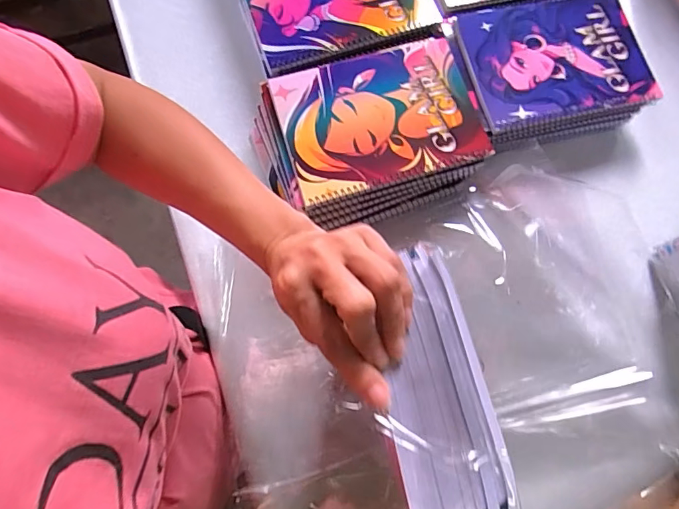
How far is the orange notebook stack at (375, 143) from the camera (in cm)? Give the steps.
Edge pixels: (263, 165), (478, 105)
True size ≈ 24.0 cm
Size in pixels = √((478 − 263)² + (165 − 105)²) = 223 px
Focal length ≈ 450 px
Distance = focal length × true size ÷ size in pixels = 450 × 24.0 ÷ 223 = 48.4 cm
